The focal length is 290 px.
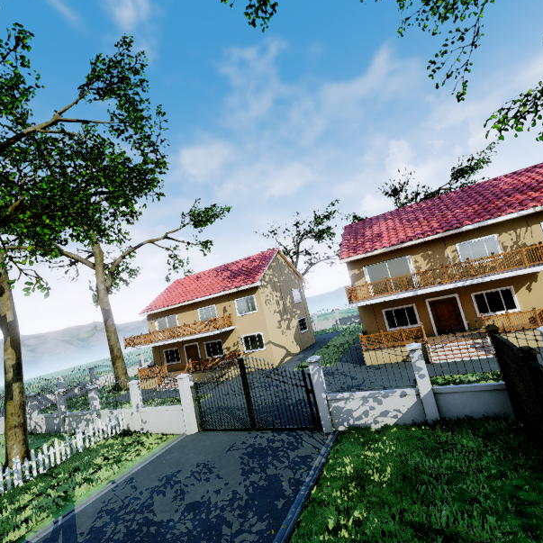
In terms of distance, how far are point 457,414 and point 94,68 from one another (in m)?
23.1

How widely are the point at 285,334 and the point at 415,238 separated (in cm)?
1308

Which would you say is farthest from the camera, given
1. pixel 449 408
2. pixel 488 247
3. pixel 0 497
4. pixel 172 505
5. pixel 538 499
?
pixel 488 247

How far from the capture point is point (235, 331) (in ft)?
78.5

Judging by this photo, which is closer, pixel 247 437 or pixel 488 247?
pixel 247 437

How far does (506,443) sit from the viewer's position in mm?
6928

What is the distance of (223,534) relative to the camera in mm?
6382

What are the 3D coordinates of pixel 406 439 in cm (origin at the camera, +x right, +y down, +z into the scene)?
(379, 473, 809)

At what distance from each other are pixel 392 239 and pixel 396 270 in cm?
680

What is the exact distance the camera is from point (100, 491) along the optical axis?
31.0ft

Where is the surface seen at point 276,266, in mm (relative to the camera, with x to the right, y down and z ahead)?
(423, -399, 26902)

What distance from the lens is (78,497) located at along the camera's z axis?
31.2ft

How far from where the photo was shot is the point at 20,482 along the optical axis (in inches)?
425

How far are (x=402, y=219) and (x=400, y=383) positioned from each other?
12.1m

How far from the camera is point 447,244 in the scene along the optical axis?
56.6ft

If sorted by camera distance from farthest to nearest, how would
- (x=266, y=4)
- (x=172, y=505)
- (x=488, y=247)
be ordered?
(x=266, y=4) > (x=488, y=247) > (x=172, y=505)

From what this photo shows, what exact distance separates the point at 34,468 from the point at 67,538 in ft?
18.1

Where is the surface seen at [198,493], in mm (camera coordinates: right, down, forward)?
(-2042, 6210, 8124)

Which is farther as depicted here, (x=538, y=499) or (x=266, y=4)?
(x=266, y=4)

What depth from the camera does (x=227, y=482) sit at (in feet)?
27.4

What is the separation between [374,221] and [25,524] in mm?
23824

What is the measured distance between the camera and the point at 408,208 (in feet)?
72.3

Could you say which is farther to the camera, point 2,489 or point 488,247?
point 488,247
